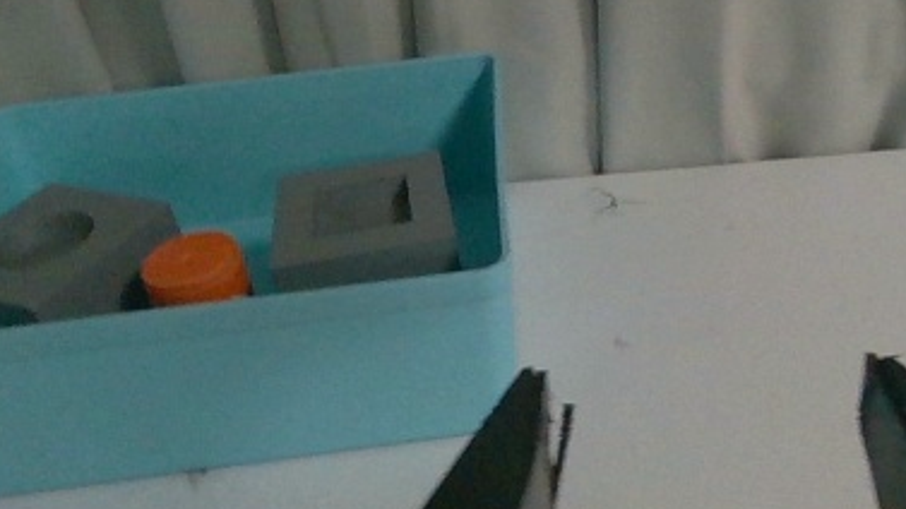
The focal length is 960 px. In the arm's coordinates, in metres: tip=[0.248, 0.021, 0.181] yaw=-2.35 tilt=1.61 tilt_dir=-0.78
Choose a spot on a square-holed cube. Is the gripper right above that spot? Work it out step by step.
Square-holed cube: pixel (356, 224)
Spot straight below the gripper: below the image
Error right in the image ≈ -0.141 m
Error up in the image ≈ 0.342 m
Image right, in the arm's axes = (cos(yaw), sin(yaw)) = (cos(-2.35), sin(-2.35)) = (-0.703, -0.711)
Image up, in the arm's axes = (-sin(yaw), cos(yaw)) = (0.711, -0.703)
Move = error right * image right + error up * image up = -0.141 * (-0.703, -0.711) + 0.342 * (0.711, -0.703) = (0.342, -0.140) m
Goal = tip + move = (0.248, 0.021) + (0.342, -0.140) = (0.590, -0.119) m
Distance to move = sqrt(0.342^2 + (-0.140)^2) = 0.370 m
Lined up (within 0.02 m)? 0.370 >= 0.02, so no
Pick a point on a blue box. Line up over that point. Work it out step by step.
Blue box: pixel (304, 373)
Spot straight below the gripper: below the image
Error right in the image ≈ -0.153 m
Error up in the image ≈ 0.263 m
Image right, in the arm's axes = (cos(yaw), sin(yaw)) = (cos(-2.35), sin(-2.35)) = (-0.703, -0.711)
Image up, in the arm's axes = (-sin(yaw), cos(yaw)) = (0.711, -0.703)
Move = error right * image right + error up * image up = -0.153 * (-0.703, -0.711) + 0.263 * (0.711, -0.703) = (0.295, -0.076) m
Goal = tip + move = (0.248, 0.021) + (0.295, -0.076) = (0.543, -0.055) m
Distance to move = sqrt(0.295^2 + (-0.076)^2) = 0.305 m
Lined up already (within 0.02 m)? 0.305 >= 0.02, so no
